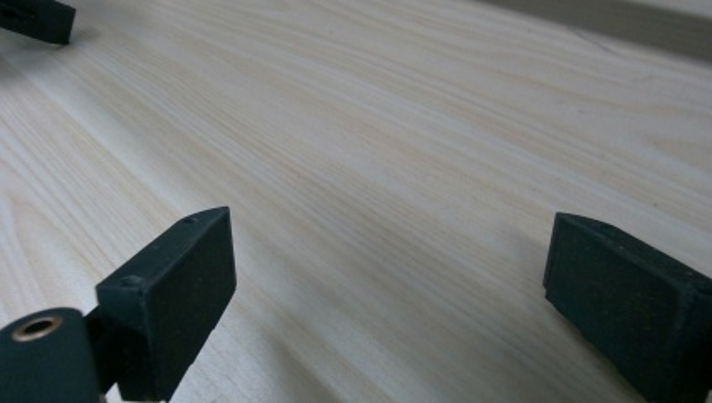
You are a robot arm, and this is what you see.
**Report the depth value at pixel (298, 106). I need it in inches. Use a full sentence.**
The z-distance from the camera to pixel (298, 106) is 6.6 inches.

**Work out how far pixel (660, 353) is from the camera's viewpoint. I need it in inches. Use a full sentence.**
Measured from the camera, pixel (660, 353) is 2.5 inches away.

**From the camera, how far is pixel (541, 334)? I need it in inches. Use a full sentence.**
Seen from the camera, pixel (541, 334) lies at a depth of 4.1 inches.

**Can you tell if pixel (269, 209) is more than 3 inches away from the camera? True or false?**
true

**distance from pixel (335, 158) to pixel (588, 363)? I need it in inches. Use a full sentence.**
Measured point to point, pixel (335, 158) and pixel (588, 363) are 4.2 inches apart.

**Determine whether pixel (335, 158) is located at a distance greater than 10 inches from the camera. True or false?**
false

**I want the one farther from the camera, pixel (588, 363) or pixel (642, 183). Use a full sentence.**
Depth comparison of pixel (588, 363) and pixel (642, 183): the farther is pixel (642, 183).

